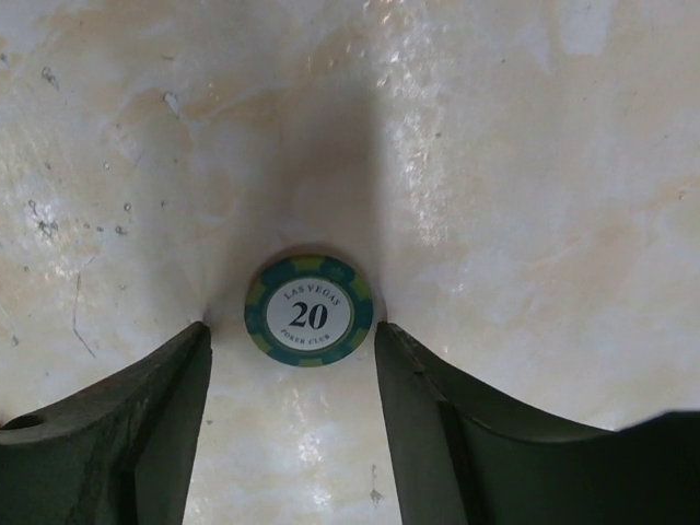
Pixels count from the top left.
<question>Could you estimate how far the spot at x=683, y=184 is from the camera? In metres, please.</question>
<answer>0.14 m</answer>
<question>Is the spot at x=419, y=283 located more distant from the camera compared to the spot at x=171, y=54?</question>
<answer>Yes</answer>
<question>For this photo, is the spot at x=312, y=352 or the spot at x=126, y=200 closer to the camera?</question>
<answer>The spot at x=126, y=200</answer>
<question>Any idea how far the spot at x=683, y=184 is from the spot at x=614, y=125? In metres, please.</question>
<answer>0.03 m</answer>
